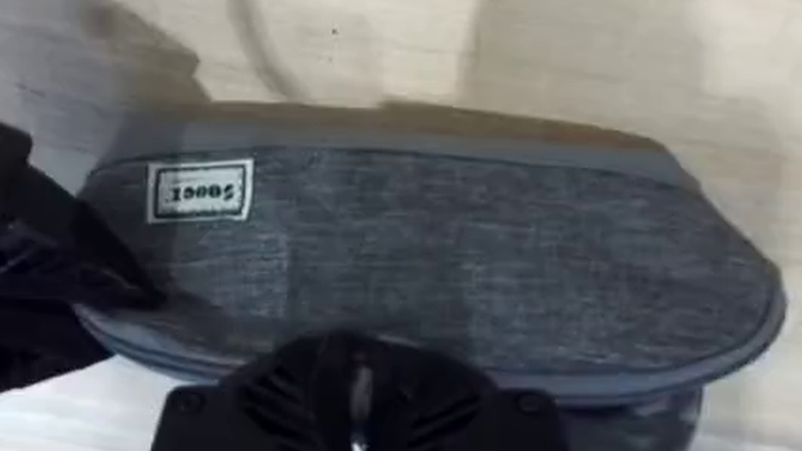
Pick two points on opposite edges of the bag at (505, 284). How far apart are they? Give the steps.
Real size ≈ 21.7 cm
Edges: (101, 167), (753, 357)
Apparent size = √((753 - 101)² + (357 - 167)²) = 679 px
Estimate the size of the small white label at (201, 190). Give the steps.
Real size ≈ 3.6 cm
Edges: (147, 192), (251, 189)
Apparent size = √((251 - 147)² + (192 - 189)²) = 104 px
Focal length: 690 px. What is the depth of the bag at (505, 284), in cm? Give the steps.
Depth = focal length × real size / apparent size = 690 × 21.7 / 679 = 22.1 cm
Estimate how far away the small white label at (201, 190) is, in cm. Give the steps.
Depth = focal length × real size / apparent size = 690 × 3.6 / 104 = 23.9 cm
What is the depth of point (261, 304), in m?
0.22
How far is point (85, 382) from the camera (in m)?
0.35
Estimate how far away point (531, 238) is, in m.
0.21
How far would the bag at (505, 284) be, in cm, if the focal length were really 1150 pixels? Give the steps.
Depth = focal length × real size / apparent size = 1150 × 21.7 / 679 = 36.8 cm
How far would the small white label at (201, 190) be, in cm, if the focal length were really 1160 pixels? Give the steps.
Depth = focal length × real size / apparent size = 1160 × 3.6 / 104 = 40.2 cm
